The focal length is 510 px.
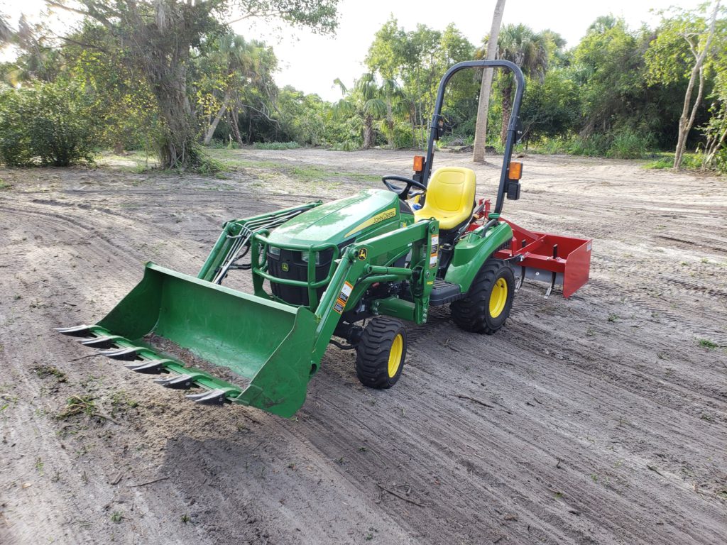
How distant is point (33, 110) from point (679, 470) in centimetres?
1619

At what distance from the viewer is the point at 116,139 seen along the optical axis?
47.0 ft

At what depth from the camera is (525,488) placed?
2809 millimetres

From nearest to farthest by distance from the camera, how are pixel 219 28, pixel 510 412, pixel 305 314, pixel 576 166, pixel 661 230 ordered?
pixel 305 314 < pixel 510 412 < pixel 661 230 < pixel 219 28 < pixel 576 166

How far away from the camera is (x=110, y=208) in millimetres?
9594

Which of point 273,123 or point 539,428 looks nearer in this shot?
point 539,428

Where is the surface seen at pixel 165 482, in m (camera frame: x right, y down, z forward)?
(-1.06, 1.12, 2.71)

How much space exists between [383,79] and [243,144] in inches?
420

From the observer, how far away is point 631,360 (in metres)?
4.43

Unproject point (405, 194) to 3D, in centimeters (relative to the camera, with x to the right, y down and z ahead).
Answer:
(40, -75, 484)

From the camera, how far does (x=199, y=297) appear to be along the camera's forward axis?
361cm

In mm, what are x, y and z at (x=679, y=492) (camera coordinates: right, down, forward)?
(1761, 1226, 2828)

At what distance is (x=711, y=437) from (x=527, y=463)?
4.51ft

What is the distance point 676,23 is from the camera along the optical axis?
1516 cm

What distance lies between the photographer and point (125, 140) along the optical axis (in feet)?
46.9

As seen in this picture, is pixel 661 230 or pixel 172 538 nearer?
pixel 172 538

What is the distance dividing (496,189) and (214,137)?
2500 cm

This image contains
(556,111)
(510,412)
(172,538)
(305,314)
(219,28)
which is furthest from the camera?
(556,111)

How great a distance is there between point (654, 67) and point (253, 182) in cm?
1363

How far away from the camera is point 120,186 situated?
1202 centimetres

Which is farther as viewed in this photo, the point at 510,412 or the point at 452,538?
the point at 510,412

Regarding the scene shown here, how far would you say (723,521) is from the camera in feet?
8.60

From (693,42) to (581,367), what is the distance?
17399 mm
